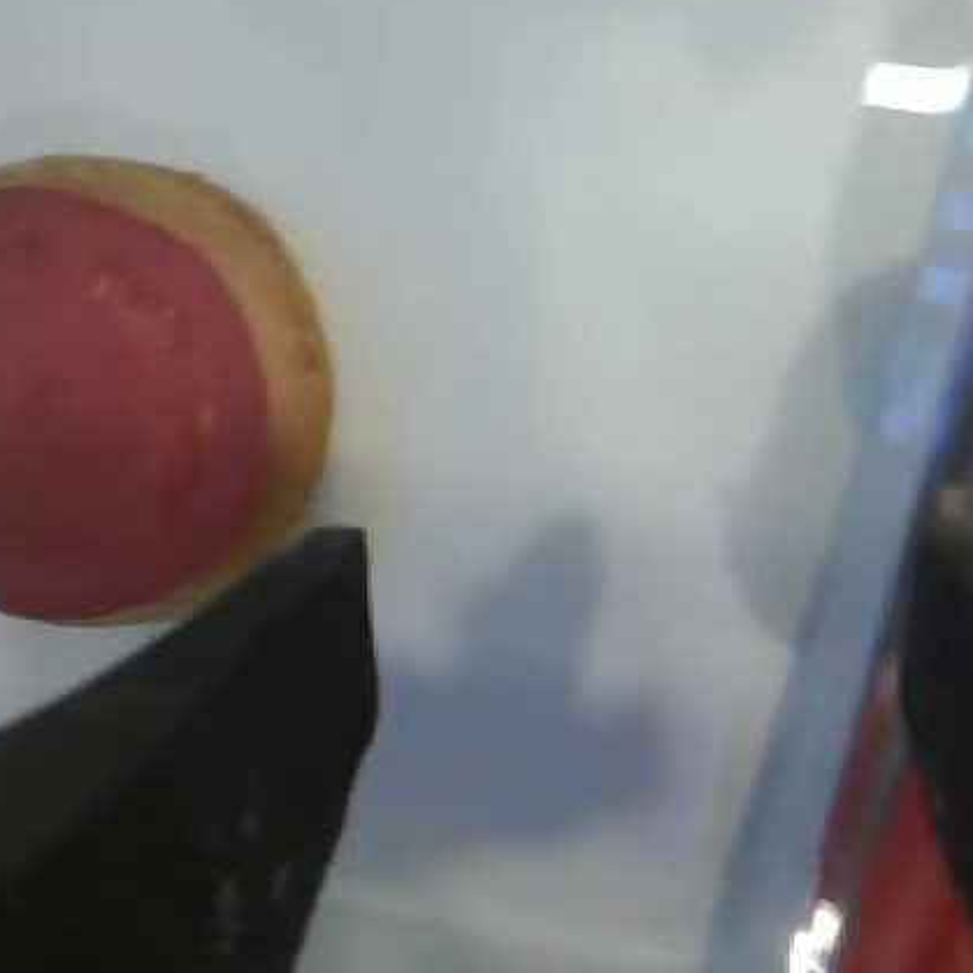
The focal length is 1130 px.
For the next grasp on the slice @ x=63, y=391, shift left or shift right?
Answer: Horizontally, the slice @ x=63, y=391 is offset from the gripper to the left.
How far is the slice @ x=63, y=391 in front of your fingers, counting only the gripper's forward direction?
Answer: Along the tool axis, the slice @ x=63, y=391 sits beyond the tool tip by 10.2 centimetres.
